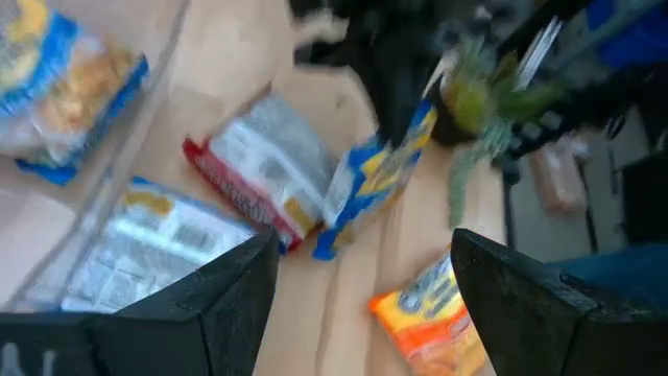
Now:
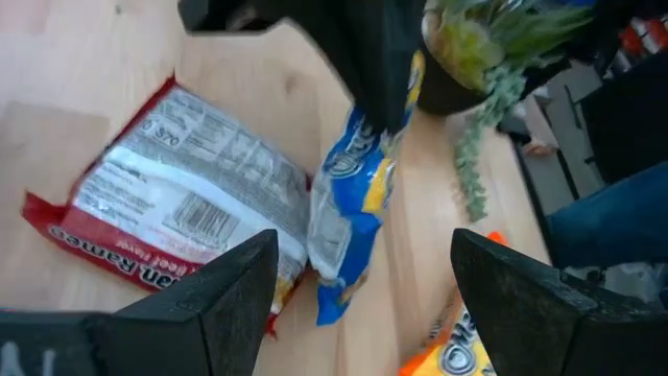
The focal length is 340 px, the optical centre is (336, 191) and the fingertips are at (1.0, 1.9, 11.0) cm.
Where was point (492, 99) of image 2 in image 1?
[483, 141]
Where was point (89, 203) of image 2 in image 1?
[216, 150]
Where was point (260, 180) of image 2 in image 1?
[310, 157]
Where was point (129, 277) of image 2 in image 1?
[227, 197]
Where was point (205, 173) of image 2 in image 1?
[280, 146]
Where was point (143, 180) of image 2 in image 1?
[245, 143]
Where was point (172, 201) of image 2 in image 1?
[259, 158]
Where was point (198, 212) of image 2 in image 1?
[271, 168]
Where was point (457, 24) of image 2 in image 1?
[467, 82]
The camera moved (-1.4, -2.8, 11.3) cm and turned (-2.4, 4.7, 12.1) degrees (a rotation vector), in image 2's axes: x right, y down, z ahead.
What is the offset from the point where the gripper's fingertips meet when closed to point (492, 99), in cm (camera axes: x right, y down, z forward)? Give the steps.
Match in image 1: (483, 141)
Lens distortion: small
Without the rotation = (483, 141) rotated by (2.4, -4.7, -12.1) degrees = (438, 102)
Parallax in x = 438 - 492 = -54 px
Pixels from centre = 438 - 336 = 102 px
Depth = (focal length * move right - pixels from centre * move ahead) / parallax = (340 * (-1.4) - 102 * 11.3) / (-54) = (-476 - 1152.6) / (-54) = -1628.6 / (-54) = 30.2 cm
Right of the camera = (x - centre x) * depth / focal length = (492 - 336) * 30.2 / 340 = 13.9 cm
Down from the camera = (y - centre y) * depth / focal length = (99 - 191) * 30.2 / 340 = -8.2 cm
From the fingertips = (right, down, depth) - fingertips = (13.9, -8.2, 30.2) - (1.0, 1.9, 11.0) = (12.9, -10.1, 19.2) cm
Between the fingers? no
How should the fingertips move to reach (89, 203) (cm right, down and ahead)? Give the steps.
Match in image 1: (216, 150)
Lens distortion: small
Without the rotation = (216, 150) rotated by (2.4, -4.7, -12.1) degrees = (175, 164)
Parallax in x = 175 - 89 = 86 px
Pixels from centre = 175 - 336 = -161 px
Depth = (focal length * move right - pixels from centre * move ahead) / parallax = (340 * (-1.4) - (-161) * 11.3) / 86 = (-476 - (-1819.3)) / 86 = 1343.3 / 86 = 15.6 cm
Right of the camera ~ -11.5 cm
Down from the camera ~ 0.5 cm
From the fingertips = (right, down, depth) - fingertips = (-11.5, 0.5, 15.6) - (1.0, 1.9, 11.0) = (-12.5, -1.4, 4.6) cm
Between the fingers? no
